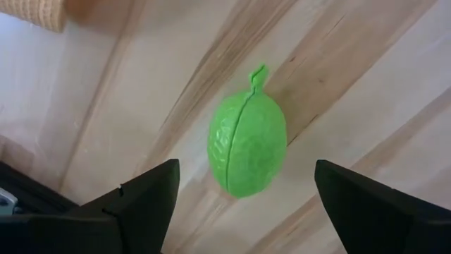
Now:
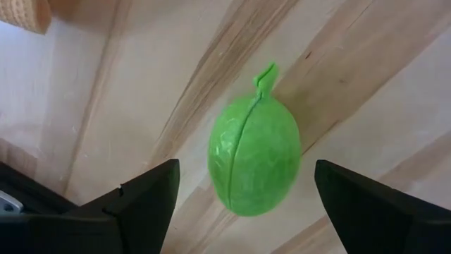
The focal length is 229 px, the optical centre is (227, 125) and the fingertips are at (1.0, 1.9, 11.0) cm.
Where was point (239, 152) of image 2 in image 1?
[236, 137]
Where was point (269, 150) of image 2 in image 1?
[262, 135]
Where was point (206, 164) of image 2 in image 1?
[205, 150]
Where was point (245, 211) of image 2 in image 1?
[240, 190]
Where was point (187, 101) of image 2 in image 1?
[187, 98]
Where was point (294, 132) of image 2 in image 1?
[282, 121]
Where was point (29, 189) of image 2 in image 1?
[24, 185]
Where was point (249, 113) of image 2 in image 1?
[245, 104]
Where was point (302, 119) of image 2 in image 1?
[288, 112]
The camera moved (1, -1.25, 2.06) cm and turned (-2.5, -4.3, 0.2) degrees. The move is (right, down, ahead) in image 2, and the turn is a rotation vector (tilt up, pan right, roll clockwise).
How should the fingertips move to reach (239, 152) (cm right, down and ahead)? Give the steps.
In image 1: (236, 137)
Lens distortion: small
With the camera's turn undone = (236, 137) rotated by (2.5, 4.3, -0.2) degrees = (253, 127)
Disparity in y = 127 - 152 = -25 px
Pixels from centre = 127 - 125 = 2 px
Depth = (focal length * move down - pixels from centre * move ahead) / disparity = (229 * (-1.25) - 2 * 2.06) / (-25) = (-286.25 - 4.12) / (-25) = -290.37 / (-25) = 11.6 cm
Right of the camera = (x - centre x) * depth / focal length = (239 - 227) * 11.6 / 229 = 0.6 cm
Down from the camera = (y - centre y) * depth / focal length = (152 - 125) * 11.6 / 229 = 1.4 cm
Offset = (right, down, depth) - fingertips = (0.6, 1.4, 11.6) - (1.0, 1.9, 11.0) = (-0.4, -0.5, 0.6) cm
Between the fingers? maybe
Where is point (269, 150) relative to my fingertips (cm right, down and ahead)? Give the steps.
In image 1: (262, 135)
Lens distortion: small
With the camera's turn undone = (262, 135) rotated by (2.5, 4.3, -0.2) degrees = (280, 125)
Disparity in y = 125 - 150 = -25 px
Pixels from centre = 125 - 125 = 0 px
Depth = (focal length * move down - pixels from centre * move ahead) / disparity = (229 * (-1.25) - 0 * 2.06) / (-25) = (-286.25 - 0) / (-25) = -286.25 / (-25) = 11.4 cm
Right of the camera = (x - centre x) * depth / focal length = (269 - 227) * 11.4 / 229 = 2.1 cm
Down from the camera = (y - centre y) * depth / focal length = (150 - 125) * 11.4 / 229 = 1.2 cm
Offset = (right, down, depth) - fingertips = (2.1, 1.2, 11.4) - (1.0, 1.9, 11.0) = (1.1, -0.7, 0.4) cm
Between the fingers? maybe
